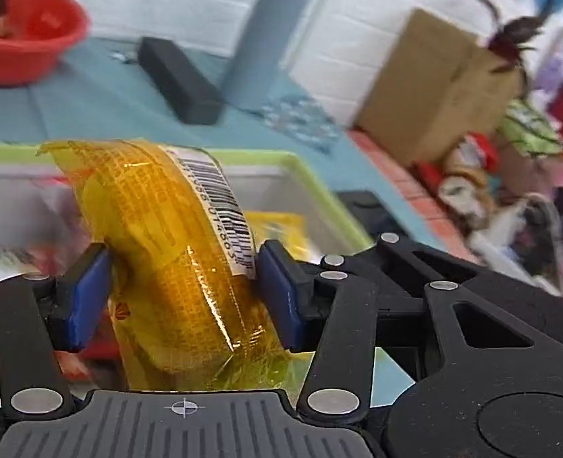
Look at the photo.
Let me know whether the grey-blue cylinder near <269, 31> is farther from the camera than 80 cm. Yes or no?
No
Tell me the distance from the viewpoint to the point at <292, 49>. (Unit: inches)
Roughly 30.5 in from the viewpoint.
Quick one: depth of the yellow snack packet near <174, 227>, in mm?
141 mm or so.
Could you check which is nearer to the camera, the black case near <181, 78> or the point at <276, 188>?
That would be the point at <276, 188>.
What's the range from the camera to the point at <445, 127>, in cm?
The depth is 87.8 cm.
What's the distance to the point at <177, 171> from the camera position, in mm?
The point at <177, 171> sits about 151 mm away.
